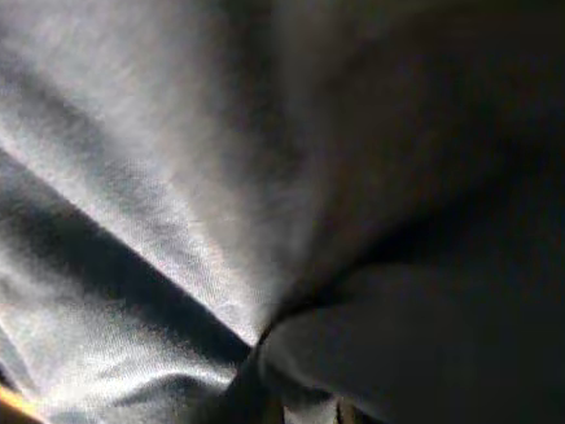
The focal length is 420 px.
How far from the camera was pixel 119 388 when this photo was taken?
17.2 cm

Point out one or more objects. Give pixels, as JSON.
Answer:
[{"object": "cloth", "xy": [157, 166]}]

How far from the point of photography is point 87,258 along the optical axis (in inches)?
5.84

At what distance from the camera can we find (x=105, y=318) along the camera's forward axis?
0.154m

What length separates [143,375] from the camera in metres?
0.161

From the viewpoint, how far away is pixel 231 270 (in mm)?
112

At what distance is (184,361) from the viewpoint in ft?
0.478

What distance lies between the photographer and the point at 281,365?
80mm

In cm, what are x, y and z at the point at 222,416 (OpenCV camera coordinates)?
(-0.8, 2.9, 6.1)

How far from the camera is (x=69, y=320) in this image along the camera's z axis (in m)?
0.165
